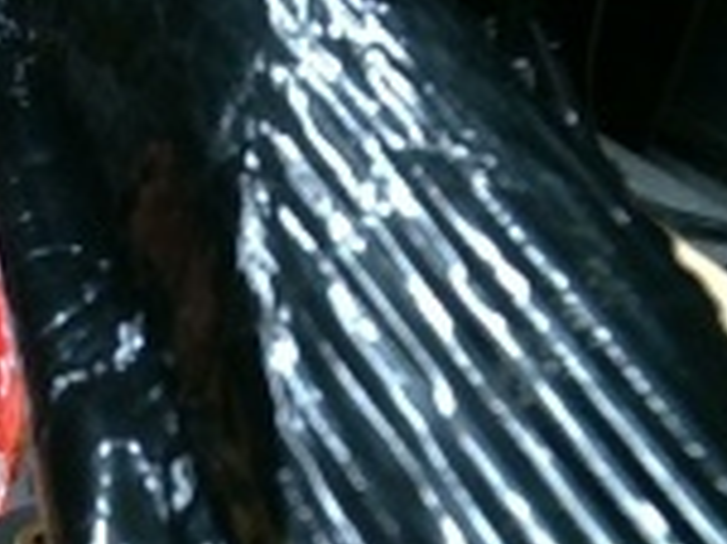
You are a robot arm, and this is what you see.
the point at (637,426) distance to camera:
6 centimeters
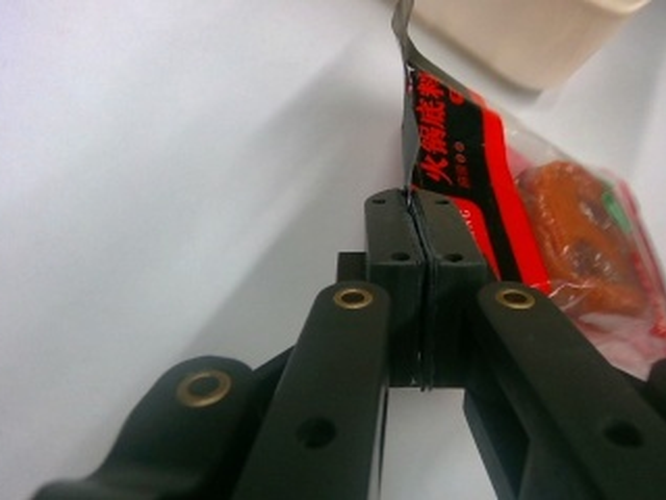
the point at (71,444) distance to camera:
10 centimeters
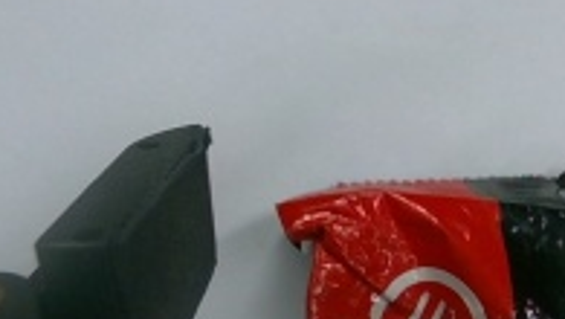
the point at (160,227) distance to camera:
9 centimeters
